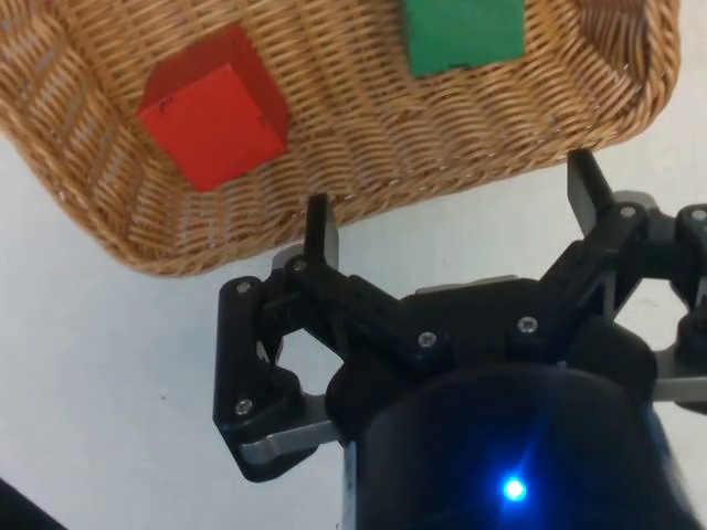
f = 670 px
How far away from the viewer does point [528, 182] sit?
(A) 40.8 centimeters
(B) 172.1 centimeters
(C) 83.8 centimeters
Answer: (A) 40.8 centimeters
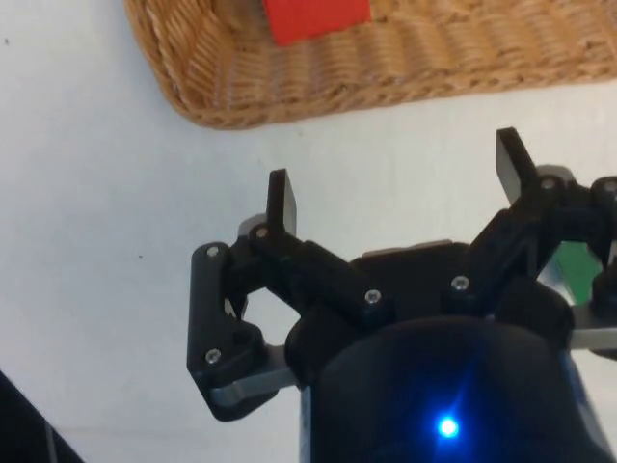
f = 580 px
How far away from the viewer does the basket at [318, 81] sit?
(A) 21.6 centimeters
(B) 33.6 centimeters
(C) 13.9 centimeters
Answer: (B) 33.6 centimeters
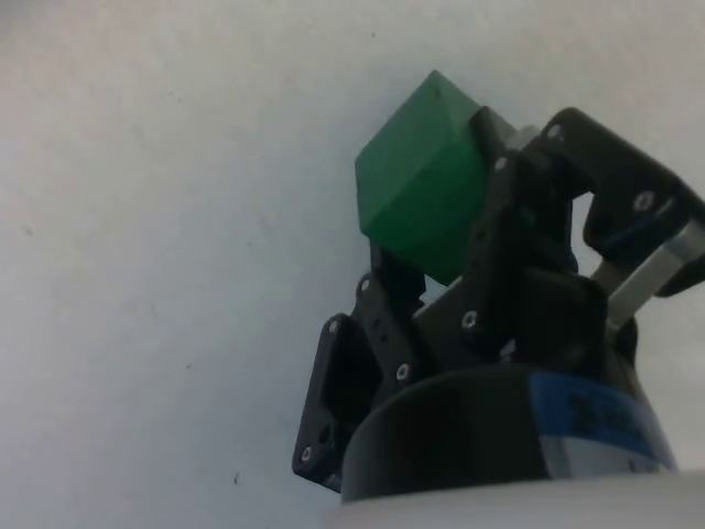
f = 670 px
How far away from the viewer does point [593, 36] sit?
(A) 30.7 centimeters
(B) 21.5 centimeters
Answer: (A) 30.7 centimeters
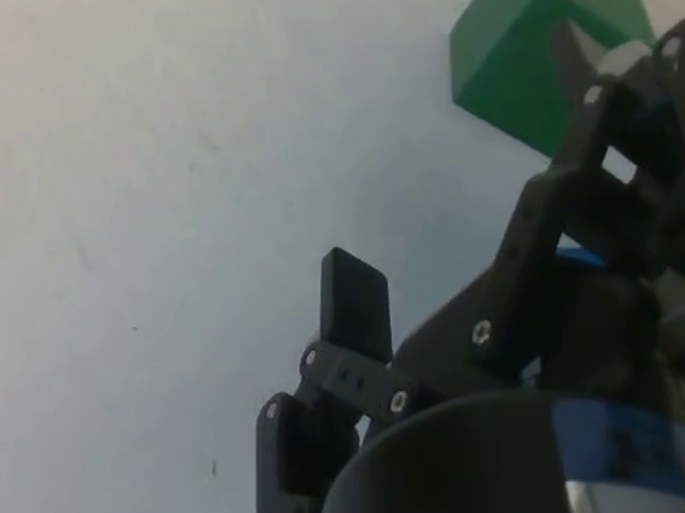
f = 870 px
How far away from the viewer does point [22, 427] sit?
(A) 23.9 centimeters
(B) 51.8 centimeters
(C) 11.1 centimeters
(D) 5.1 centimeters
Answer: (B) 51.8 centimeters
